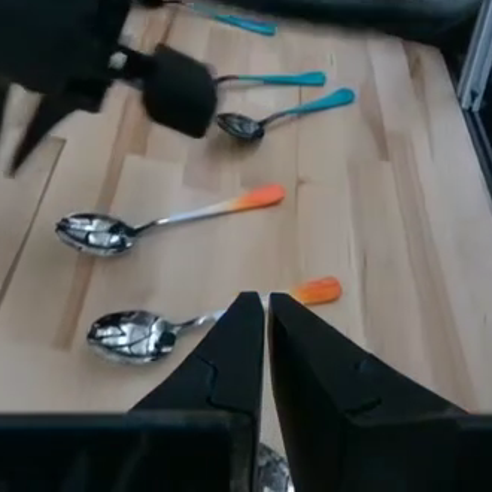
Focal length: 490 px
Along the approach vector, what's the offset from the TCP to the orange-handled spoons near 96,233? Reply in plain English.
I'd say 17.5 cm.
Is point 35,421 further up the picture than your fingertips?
No.
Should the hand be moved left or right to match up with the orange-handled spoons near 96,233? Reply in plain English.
Pretty sure it's left.
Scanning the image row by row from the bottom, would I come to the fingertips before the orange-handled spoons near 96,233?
Yes.
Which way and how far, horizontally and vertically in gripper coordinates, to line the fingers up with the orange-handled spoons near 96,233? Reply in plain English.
It's 8.6 cm to the left and 4.7 cm down in the gripper's frame.
